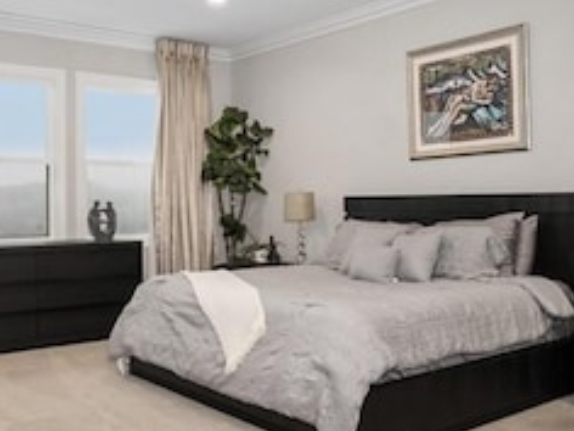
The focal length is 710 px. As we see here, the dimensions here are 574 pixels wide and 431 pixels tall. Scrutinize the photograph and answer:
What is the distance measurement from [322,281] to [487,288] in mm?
969

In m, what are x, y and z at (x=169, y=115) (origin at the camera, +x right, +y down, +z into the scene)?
(-1.08, -0.90, 6.34)

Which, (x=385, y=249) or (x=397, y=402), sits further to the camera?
(x=385, y=249)

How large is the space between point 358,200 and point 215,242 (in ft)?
5.57

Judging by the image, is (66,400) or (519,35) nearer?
(66,400)

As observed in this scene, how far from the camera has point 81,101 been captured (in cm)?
595

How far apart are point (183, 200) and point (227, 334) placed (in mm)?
3017

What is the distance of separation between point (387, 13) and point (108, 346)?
3.19 m

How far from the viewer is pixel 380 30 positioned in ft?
18.0

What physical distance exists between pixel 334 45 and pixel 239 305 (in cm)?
302

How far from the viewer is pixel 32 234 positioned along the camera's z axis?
5766mm

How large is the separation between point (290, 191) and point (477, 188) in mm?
1903

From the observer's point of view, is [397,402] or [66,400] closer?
[397,402]

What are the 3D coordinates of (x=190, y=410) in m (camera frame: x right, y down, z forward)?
(-0.51, 1.01, 3.68)

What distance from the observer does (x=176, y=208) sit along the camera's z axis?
6341 mm

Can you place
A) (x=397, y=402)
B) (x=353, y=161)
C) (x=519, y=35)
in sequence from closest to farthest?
(x=397, y=402) < (x=519, y=35) < (x=353, y=161)

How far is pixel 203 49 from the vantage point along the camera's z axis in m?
6.60

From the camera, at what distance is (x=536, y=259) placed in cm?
448

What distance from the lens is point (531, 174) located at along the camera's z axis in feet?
15.1

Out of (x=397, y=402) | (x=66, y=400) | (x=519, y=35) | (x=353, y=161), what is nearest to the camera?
(x=397, y=402)

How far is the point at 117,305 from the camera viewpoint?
5.56 meters

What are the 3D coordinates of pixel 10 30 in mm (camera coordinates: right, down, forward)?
(-2229, -1487, 5540)

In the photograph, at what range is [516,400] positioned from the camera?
3.69m
